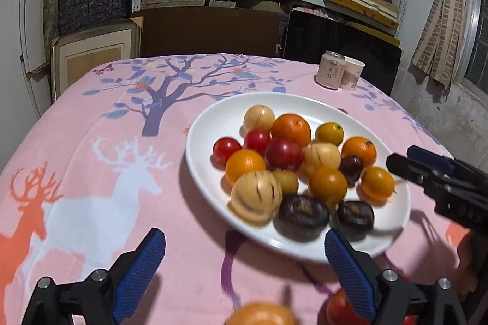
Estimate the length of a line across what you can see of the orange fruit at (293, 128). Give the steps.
Actual size: about 4.4 cm
Endpoints: (273, 122), (311, 135)
Size in the image = sqrt((311 - 273)^2 + (135 - 122)^2) = 40 px
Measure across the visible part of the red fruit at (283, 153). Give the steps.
Actual size: about 3.7 cm
Endpoints: (265, 151), (303, 156)
Size in the image = sqrt((303 - 265)^2 + (156 - 151)^2) = 38 px
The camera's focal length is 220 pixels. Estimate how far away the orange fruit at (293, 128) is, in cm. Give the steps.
Depth = focal length * actual size / size in the image = 220 * 4.4 / 40 = 24.2 cm
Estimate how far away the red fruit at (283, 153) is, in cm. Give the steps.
Depth = focal length * actual size / size in the image = 220 * 3.7 / 38 = 21.4 cm
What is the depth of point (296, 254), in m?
0.132
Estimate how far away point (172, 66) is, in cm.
46.2
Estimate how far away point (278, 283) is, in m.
0.148
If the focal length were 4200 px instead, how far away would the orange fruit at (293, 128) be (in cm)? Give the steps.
Depth = focal length * actual size / size in the image = 4200 * 4.4 / 40 = 462.0 cm
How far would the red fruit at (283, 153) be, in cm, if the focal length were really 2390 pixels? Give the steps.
Depth = focal length * actual size / size in the image = 2390 * 3.7 / 38 = 232.7 cm
